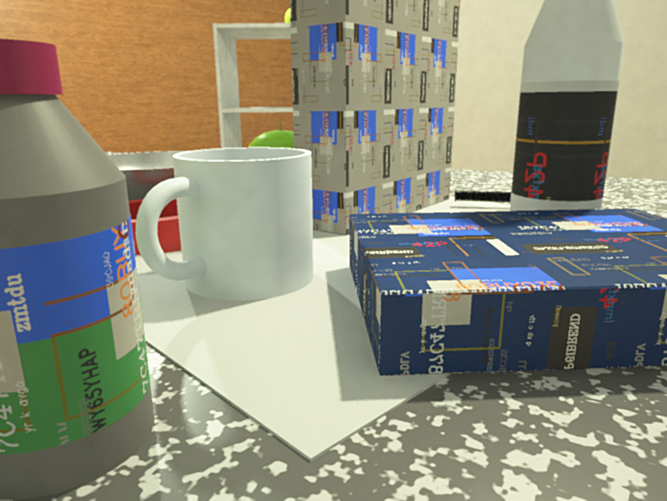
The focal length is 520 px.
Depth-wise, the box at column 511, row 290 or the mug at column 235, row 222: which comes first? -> The box
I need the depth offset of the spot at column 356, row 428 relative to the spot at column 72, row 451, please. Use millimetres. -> 26 mm
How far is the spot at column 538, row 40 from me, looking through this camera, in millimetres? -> 328 mm
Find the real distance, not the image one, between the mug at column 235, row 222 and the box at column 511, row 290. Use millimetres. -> 143 mm
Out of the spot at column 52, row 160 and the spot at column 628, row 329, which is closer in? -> The spot at column 52, row 160
